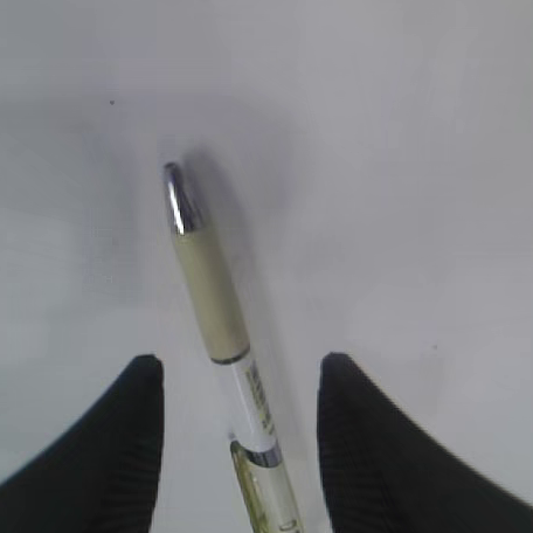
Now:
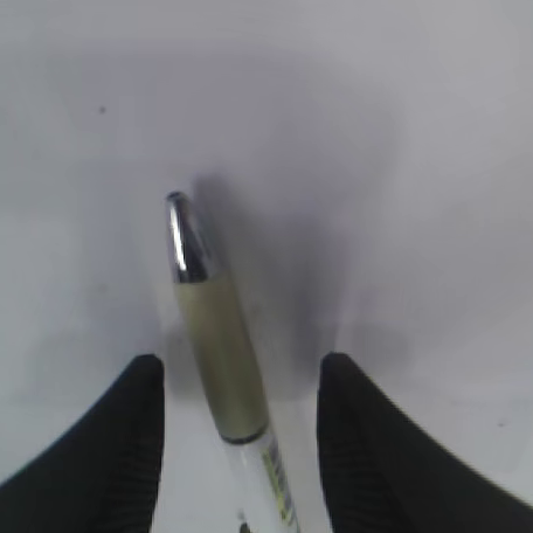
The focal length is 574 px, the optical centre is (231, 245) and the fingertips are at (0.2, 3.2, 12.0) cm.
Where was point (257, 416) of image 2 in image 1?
[240, 341]
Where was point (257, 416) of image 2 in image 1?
[240, 340]
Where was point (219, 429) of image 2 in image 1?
[208, 351]
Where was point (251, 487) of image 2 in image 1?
[237, 402]
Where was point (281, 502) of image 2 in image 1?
[262, 414]
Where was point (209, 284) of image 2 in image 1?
[199, 234]
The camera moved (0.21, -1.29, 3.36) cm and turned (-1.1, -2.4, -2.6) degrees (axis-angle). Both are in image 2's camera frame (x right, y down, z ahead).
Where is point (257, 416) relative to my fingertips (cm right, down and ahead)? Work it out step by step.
Same point in image 1: (240, 341)
Lens distortion: small
Corrected for the turn = (240, 341) rotated by (1.1, 2.4, 2.6) degrees = (260, 331)
Disparity in y = 331 - 416 = -85 px
Pixels from centre = 331 - 245 = 86 px
Depth = (focal length * move down - pixels from centre * move ahead) / disparity = (574 * (-1.29) - 86 * 3.36) / (-85) = (-740.46 - 288.96) / (-85) = -1029.42 / (-85) = 12.1 cm
Right of the camera = (x - centre x) * depth / focal length = (257 - 231) * 12.1 / 574 = 0.5 cm
Down from the camera = (y - centre y) * depth / focal length = (416 - 245) * 12.1 / 574 = 3.6 cm
Offset = (right, down, depth) - fingertips = (0.5, 3.6, 12.1) - (0.2, 3.2, 12.0) = (0.3, 0.4, 0.1) cm
Between the fingers? yes
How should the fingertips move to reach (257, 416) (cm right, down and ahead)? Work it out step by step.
Same point in image 1: (240, 340)
Lens distortion: small
Corrected for the turn = (240, 340) rotated by (1.1, 2.4, 2.6) degrees = (260, 330)
Disparity in y = 330 - 416 = -86 px
Pixels from centre = 330 - 245 = 85 px
Depth = (focal length * move down - pixels from centre * move ahead) / disparity = (574 * (-1.29) - 85 * 3.36) / (-86) = (-740.46 - 285.6) / (-86) = -1026.06 / (-86) = 11.9 cm
Right of the camera = (x - centre x) * depth / focal length = (257 - 231) * 11.9 / 574 = 0.5 cm
Down from the camera = (y - centre y) * depth / focal length = (416 - 245) * 11.9 / 574 = 3.5 cm
Offset = (right, down, depth) - fingertips = (0.5, 3.5, 11.9) - (0.2, 3.2, 12.0) = (0.3, 0.3, -0.1) cm
Between the fingers? yes
